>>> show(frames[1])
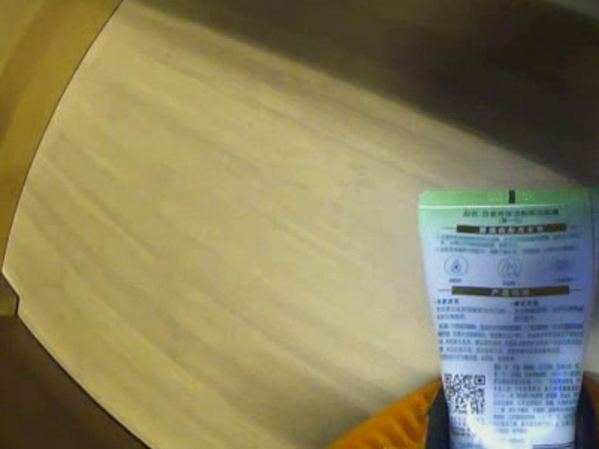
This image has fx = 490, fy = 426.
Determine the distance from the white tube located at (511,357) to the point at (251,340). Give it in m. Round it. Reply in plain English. Close to 0.10 m.
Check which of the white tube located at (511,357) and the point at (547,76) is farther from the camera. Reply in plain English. I'd go with the point at (547,76).
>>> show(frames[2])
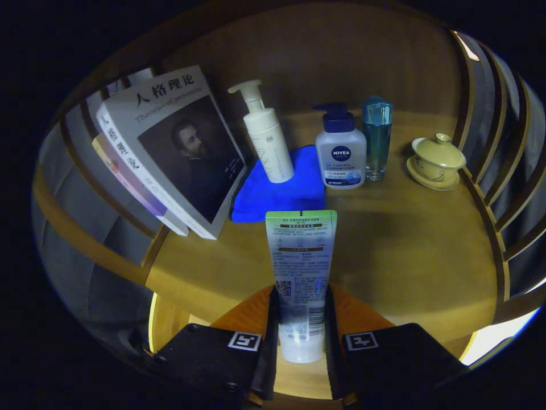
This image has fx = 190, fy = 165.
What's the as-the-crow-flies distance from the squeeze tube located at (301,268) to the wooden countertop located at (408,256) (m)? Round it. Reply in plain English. Somewhere around 0.13 m.
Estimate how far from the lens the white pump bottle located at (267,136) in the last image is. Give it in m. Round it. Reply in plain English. I'd say 0.22 m.
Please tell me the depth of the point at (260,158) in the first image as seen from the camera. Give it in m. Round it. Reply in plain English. Close to 0.19 m.
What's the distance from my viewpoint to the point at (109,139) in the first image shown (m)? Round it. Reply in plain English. The depth is 0.23 m.
